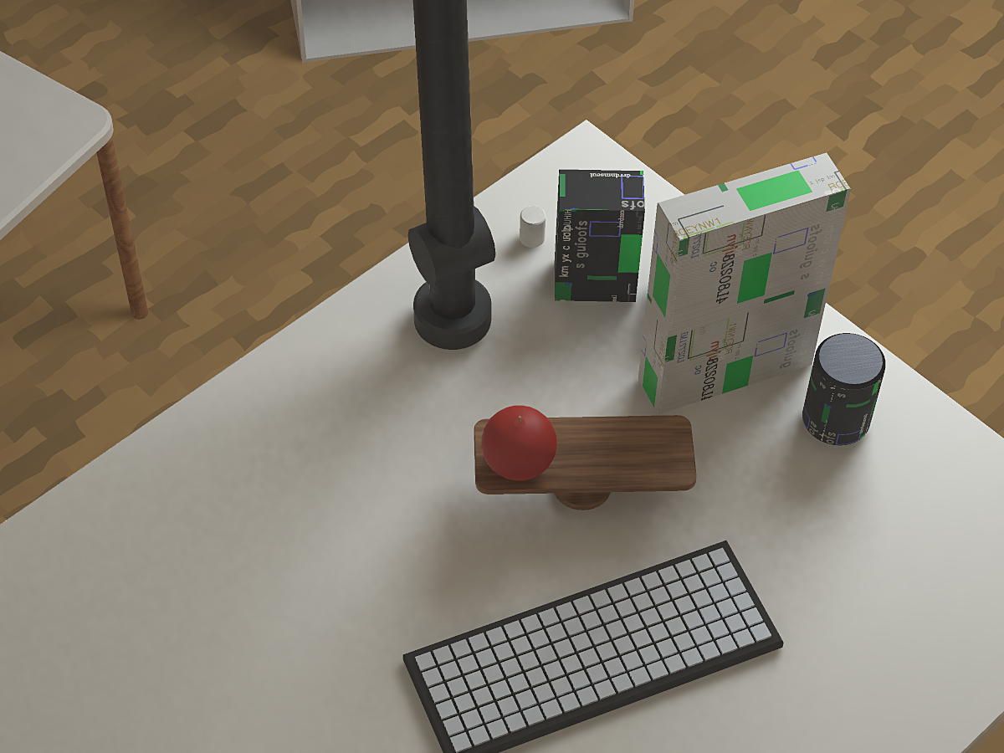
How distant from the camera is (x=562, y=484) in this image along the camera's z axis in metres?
2.08

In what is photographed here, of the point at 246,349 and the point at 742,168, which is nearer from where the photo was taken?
the point at 246,349

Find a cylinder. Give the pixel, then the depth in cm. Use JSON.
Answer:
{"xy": [532, 227], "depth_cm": 232.5}

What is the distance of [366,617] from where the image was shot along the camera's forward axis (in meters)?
2.06

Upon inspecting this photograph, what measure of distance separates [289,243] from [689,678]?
5.500ft

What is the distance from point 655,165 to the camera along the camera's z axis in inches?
142.61

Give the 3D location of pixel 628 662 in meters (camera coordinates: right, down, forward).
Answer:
(0.125, 0.283, 2.015)

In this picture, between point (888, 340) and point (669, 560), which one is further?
point (888, 340)

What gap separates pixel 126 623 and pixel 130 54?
6.367 ft

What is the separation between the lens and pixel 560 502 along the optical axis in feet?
7.03

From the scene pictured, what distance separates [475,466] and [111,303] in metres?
1.48

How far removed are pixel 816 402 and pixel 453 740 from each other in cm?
53.5

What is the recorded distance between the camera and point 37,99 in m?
3.07

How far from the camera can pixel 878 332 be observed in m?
3.40

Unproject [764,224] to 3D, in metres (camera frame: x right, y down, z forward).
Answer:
(0.260, -0.150, 2.015)

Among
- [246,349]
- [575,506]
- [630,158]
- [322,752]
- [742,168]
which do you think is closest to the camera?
[322,752]

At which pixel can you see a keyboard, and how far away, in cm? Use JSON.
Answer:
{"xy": [591, 652], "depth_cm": 202.1}

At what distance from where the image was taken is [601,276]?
227.3 cm

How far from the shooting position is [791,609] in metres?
2.07
